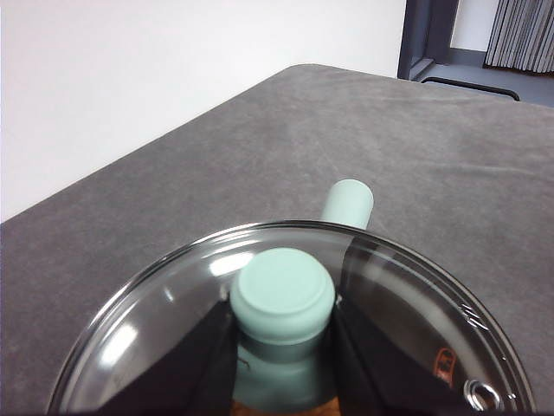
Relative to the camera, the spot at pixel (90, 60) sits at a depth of 464 millimetres.
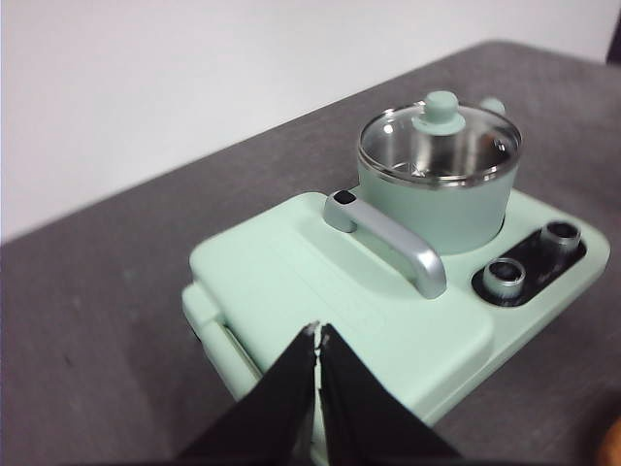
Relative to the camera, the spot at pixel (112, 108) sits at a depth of 638 millimetres.
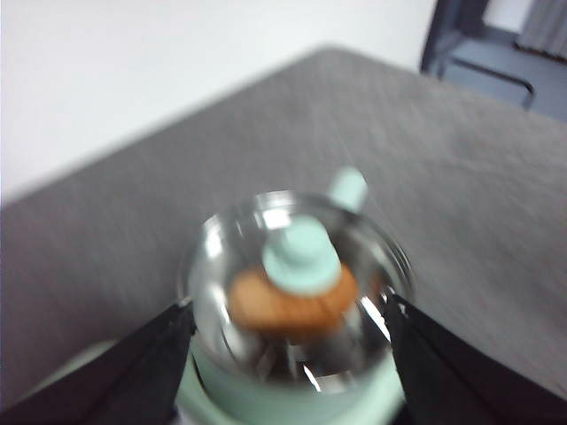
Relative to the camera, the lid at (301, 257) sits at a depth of 238 millimetres.
